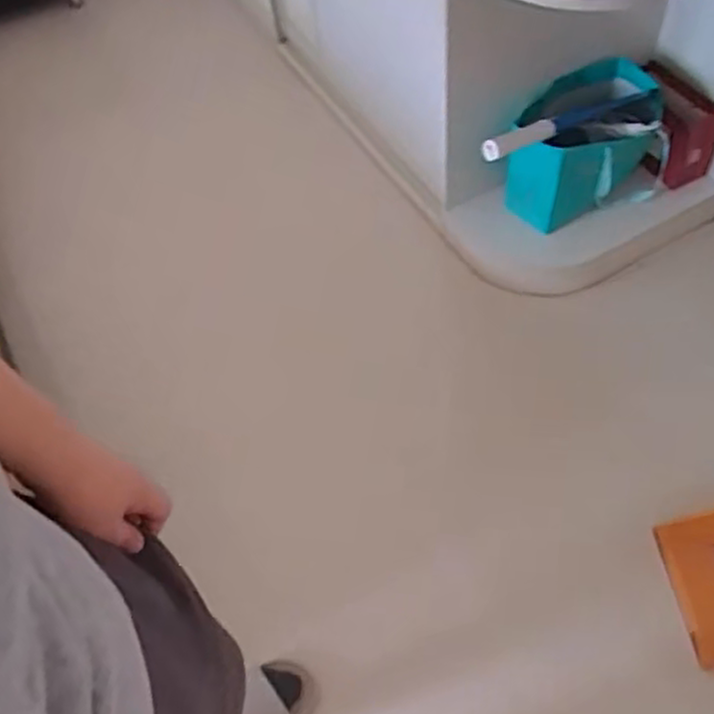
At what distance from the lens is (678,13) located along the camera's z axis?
4.553 feet

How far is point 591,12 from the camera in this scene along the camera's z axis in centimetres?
117.0

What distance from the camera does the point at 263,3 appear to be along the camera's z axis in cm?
228.7

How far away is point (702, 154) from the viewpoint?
5.495 ft

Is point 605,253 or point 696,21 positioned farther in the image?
point 605,253

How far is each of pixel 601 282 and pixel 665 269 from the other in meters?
0.171

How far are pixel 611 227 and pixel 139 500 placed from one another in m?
1.387

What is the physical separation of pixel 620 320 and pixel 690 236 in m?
0.265

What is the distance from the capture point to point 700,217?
175.9cm

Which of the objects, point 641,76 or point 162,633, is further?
point 641,76

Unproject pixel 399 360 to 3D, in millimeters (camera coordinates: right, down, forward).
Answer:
(138, 8, 2388)

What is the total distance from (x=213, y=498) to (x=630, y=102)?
1357 mm

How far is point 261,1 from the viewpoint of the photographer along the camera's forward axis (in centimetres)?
229.7

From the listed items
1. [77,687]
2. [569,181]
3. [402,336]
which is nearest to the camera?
[77,687]

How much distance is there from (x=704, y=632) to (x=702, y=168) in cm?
102.4

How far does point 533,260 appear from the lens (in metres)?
1.730

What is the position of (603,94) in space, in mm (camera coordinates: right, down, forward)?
(562, -600, 1675)

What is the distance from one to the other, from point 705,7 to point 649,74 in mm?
253

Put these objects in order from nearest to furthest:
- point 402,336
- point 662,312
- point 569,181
point 569,181 < point 662,312 < point 402,336

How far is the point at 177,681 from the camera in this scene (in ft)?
1.946

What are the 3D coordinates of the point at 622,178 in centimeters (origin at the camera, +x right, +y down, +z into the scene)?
(61.9, -41.6, 171.2)

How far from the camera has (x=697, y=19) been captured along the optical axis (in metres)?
1.391
